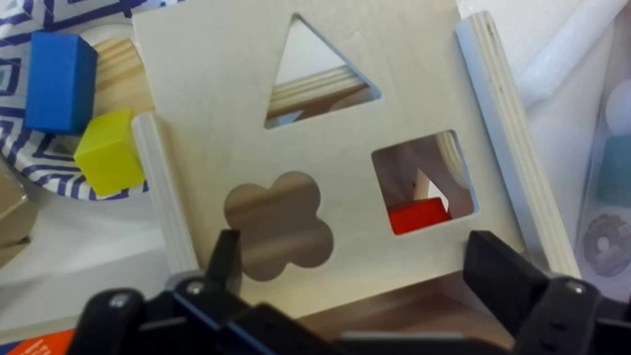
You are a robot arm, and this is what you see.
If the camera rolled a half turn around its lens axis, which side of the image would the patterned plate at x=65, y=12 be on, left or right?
right
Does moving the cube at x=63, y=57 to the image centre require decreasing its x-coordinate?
no
